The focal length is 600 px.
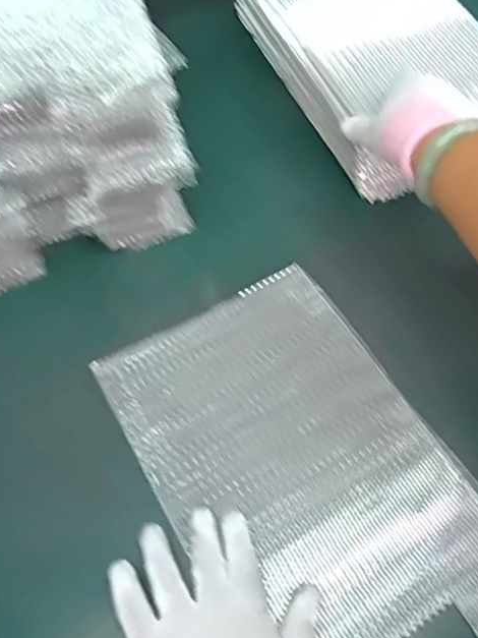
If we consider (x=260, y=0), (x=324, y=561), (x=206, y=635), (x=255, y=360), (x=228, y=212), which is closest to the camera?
(x=206, y=635)

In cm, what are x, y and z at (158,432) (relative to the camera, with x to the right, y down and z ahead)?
(-6.1, 8.8, 46.4)

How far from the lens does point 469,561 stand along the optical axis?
1.313ft

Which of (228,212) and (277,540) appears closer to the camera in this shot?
(277,540)

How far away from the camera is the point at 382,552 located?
0.412m

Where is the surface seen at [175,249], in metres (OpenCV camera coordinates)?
(-0.058, -0.065, 0.573)

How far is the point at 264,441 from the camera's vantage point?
460 millimetres

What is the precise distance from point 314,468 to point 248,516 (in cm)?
6.0

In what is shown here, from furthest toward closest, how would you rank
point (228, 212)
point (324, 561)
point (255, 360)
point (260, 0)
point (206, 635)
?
point (260, 0)
point (228, 212)
point (255, 360)
point (324, 561)
point (206, 635)

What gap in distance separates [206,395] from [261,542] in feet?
0.401

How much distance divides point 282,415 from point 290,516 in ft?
0.257

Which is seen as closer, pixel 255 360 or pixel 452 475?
pixel 452 475

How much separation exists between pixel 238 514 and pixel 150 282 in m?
0.244

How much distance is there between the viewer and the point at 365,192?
0.580m

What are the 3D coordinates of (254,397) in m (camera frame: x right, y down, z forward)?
(0.014, 0.063, 0.478)

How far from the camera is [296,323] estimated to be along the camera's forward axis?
0.511 meters

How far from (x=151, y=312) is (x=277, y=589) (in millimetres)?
283

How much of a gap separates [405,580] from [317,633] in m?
0.070

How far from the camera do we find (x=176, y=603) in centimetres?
38.2

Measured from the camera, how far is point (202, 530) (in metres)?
0.416

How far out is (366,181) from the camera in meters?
0.575

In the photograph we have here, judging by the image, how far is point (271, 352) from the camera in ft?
1.636

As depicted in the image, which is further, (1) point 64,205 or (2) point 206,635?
(1) point 64,205
